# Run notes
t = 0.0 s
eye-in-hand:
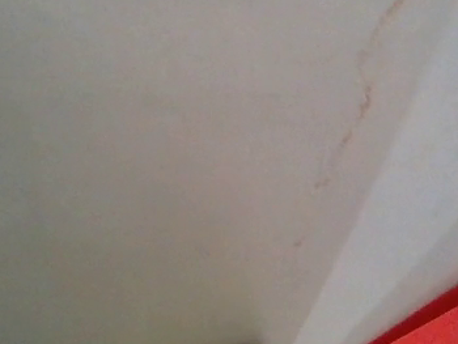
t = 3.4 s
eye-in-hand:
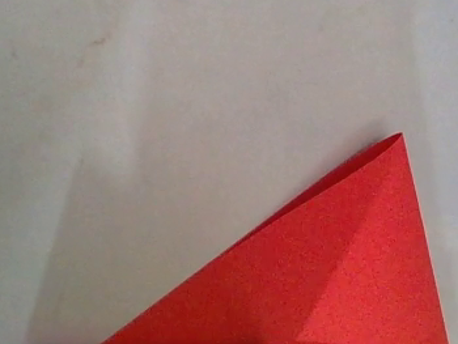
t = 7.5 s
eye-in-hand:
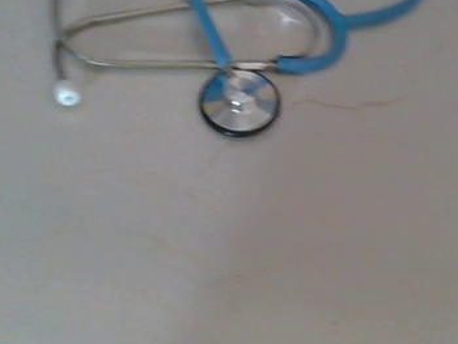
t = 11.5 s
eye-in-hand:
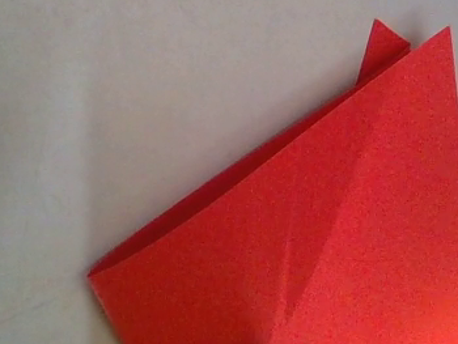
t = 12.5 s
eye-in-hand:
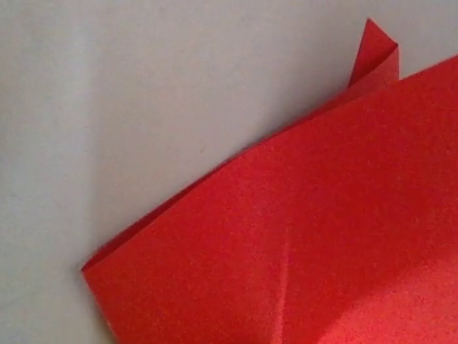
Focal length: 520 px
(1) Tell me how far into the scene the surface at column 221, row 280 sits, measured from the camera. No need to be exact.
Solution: Roughly 86 mm
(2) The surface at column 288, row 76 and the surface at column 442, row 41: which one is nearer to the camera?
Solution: The surface at column 288, row 76
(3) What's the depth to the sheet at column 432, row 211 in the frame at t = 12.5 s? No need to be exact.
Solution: Roughly 113 mm
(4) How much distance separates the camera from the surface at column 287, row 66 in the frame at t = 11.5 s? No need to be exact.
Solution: Roughly 93 mm
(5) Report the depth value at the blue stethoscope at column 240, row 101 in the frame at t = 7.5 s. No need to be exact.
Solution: Roughly 289 mm
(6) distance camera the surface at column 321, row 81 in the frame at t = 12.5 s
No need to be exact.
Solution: Roughly 101 mm
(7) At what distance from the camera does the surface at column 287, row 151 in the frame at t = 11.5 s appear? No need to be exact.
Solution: Roughly 95 mm
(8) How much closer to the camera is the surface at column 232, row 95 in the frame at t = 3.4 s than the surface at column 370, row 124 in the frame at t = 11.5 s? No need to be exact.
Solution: 25 mm
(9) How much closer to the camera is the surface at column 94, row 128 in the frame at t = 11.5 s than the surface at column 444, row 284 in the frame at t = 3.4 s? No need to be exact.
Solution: 57 mm
